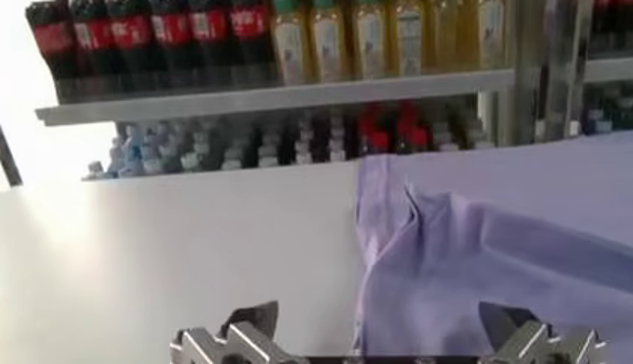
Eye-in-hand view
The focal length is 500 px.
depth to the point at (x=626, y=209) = 30 cm
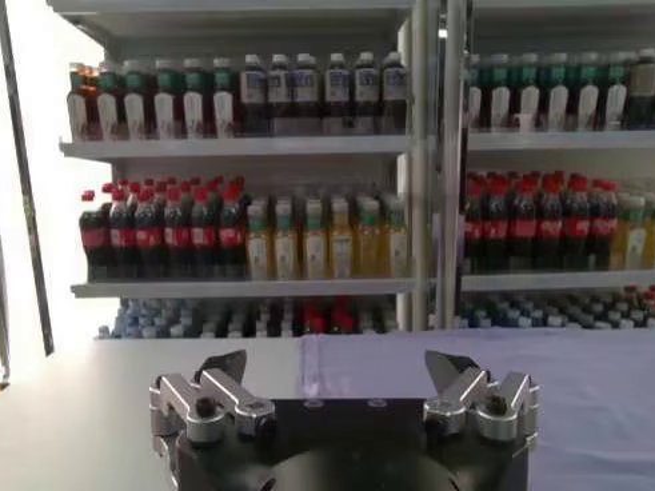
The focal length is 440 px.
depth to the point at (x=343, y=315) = 122 cm
